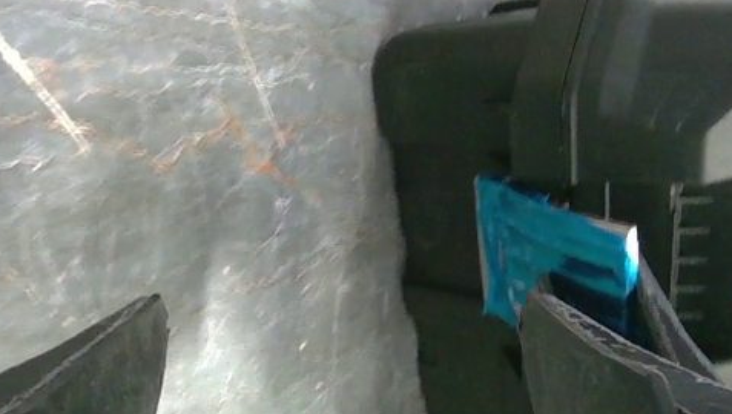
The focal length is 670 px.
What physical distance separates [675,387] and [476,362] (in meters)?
0.271

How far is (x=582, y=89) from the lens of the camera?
0.235 metres

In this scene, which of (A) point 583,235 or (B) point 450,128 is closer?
(A) point 583,235

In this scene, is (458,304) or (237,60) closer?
(237,60)

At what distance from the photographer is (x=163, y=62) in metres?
0.230

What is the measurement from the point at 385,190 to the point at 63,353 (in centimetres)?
24.7

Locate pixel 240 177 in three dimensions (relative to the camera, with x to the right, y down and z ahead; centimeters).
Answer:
(-5.0, -1.2, 26.3)

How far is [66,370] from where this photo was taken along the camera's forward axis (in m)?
0.096

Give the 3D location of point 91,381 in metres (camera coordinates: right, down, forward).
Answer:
(-0.043, 0.027, 0.101)

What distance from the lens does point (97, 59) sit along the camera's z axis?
210mm

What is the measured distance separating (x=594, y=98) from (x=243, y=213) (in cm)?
13.9

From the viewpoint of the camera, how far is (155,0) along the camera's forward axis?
224 millimetres

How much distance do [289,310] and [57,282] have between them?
11.1 cm

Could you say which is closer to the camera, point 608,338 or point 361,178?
point 608,338

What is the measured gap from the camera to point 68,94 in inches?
7.99

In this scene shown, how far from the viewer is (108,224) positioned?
21.8 centimetres

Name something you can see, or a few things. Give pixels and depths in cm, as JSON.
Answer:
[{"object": "blue latch", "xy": [551, 250], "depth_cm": 25.1}]

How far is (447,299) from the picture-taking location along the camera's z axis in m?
0.351
